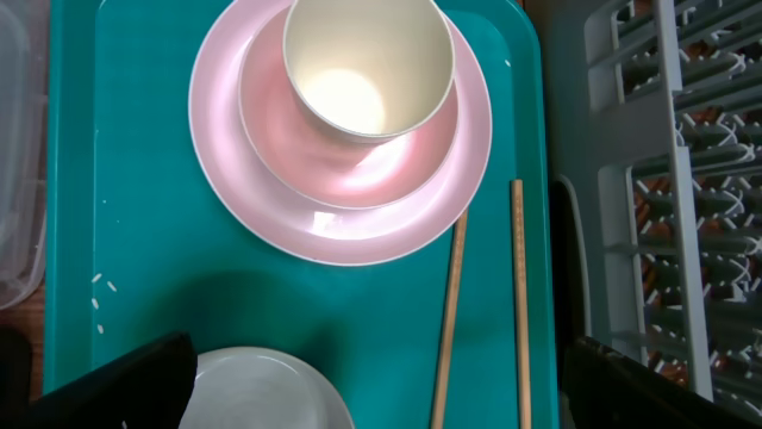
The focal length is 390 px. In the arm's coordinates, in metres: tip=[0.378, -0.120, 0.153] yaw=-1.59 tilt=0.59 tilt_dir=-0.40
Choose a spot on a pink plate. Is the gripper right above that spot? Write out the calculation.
Pink plate: pixel (331, 236)
Spot straight below the gripper: (320, 289)
Gap right in the image ≈ 0.004 m
Gap up in the image ≈ 0.032 m
Image right, in the arm's axes = (cos(yaw), sin(yaw)) = (cos(-1.59), sin(-1.59)) = (-0.019, -1.000)
Image up, in the arm's axes = (-sin(yaw), cos(yaw)) = (1.000, -0.019)
Move = gap right × image right + gap up × image up = 0.004 × (-0.019, -1.000) + 0.032 × (1.000, -0.019) = (0.032, -0.005) m
Goal = tip + move = (0.378, -0.120) + (0.032, -0.005) = (0.410, -0.125) m
Distance to move = √(0.032² + (-0.005)²) = 0.032 m
Lined up (within 0.02 m)? 0.032 ≥ 0.02, so no
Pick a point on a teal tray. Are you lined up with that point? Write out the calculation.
Teal tray: pixel (144, 227)
Spot straight below the gripper: (320, 289)
Gap right in the image ≈ -0.103 m
Gap up in the image ≈ 0.037 m
Image right, in the arm's axes = (cos(yaw), sin(yaw)) = (cos(-1.59), sin(-1.59)) = (-0.019, -1.000)
Image up, in the arm's axes = (-sin(yaw), cos(yaw)) = (1.000, -0.019)
Move = gap right × image right + gap up × image up = -0.103 × (-0.019, -1.000) + 0.037 × (1.000, -0.019) = (0.039, 0.102) m
Goal = tip + move = (0.378, -0.120) + (0.039, 0.102) = (0.417, -0.018) m
Distance to move = √(0.039² + 0.102²) = 0.109 m
Lined up (within 0.02 m)? 0.109 ≥ 0.02, so no
